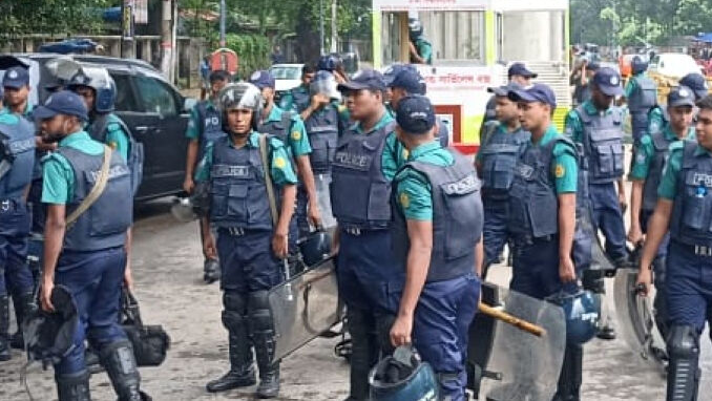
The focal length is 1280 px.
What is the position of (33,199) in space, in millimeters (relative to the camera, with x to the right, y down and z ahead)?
(-1958, -7, 7945)

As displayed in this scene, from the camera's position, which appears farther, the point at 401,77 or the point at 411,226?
the point at 401,77

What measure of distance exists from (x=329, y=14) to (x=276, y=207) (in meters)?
50.3

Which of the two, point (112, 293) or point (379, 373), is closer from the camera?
point (379, 373)

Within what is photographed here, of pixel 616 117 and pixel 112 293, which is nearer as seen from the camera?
pixel 112 293

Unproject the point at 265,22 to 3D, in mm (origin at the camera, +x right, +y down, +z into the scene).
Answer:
(-4015, -7880, 56806)

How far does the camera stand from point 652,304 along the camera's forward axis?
26.3 ft

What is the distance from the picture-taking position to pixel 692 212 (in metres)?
6.12

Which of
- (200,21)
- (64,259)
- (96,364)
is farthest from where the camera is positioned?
(200,21)

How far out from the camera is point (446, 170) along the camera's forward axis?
5509mm

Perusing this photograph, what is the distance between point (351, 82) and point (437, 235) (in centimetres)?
136

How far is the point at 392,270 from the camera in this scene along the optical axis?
627 cm

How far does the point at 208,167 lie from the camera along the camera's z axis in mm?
7386

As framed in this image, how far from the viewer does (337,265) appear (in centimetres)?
649

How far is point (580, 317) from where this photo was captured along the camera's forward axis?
6554 mm

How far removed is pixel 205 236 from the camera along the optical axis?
8982 mm

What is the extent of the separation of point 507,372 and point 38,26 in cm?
1532

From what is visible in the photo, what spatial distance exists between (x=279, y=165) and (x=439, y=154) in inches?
73.5

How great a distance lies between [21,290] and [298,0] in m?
41.0

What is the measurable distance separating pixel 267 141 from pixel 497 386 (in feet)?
6.46

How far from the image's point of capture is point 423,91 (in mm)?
6913

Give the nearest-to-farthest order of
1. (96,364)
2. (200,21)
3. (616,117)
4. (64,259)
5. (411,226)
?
(411,226), (64,259), (96,364), (616,117), (200,21)

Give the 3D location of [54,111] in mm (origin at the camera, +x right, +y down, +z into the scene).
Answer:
(-1472, -436, 6358)
